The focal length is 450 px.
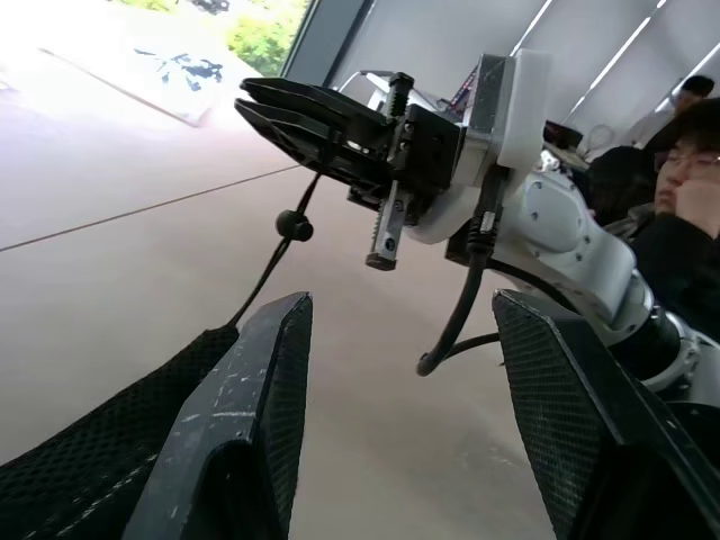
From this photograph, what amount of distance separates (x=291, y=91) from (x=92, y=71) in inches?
13.74

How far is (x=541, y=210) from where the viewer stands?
0.775 ft

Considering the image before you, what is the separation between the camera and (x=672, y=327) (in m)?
0.279

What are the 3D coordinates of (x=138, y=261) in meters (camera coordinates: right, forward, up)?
(-0.142, 0.283, 0.006)

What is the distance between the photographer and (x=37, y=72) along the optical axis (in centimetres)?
38.2

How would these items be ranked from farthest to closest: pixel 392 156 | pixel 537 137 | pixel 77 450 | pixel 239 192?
pixel 239 192, pixel 392 156, pixel 537 137, pixel 77 450

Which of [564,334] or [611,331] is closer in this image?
[564,334]

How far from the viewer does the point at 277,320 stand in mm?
82

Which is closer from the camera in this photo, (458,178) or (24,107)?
(458,178)

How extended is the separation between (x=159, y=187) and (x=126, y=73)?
7.85 inches

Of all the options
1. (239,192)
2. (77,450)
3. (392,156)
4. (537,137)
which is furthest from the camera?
(239,192)

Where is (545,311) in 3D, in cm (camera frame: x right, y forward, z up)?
(3.4, 8.2, -0.7)

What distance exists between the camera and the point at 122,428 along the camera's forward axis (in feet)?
0.215

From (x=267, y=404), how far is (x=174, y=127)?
0.442 meters

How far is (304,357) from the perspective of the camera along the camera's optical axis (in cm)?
9.3

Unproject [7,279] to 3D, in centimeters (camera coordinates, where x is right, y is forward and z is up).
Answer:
(-18.2, 22.6, -0.4)

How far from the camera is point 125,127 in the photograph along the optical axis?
1.292ft

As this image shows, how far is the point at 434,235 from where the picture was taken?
23.1 centimetres

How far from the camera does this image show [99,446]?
0.210ft

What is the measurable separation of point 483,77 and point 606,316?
172 millimetres

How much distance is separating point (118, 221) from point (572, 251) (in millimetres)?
290

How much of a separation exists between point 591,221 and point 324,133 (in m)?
0.162
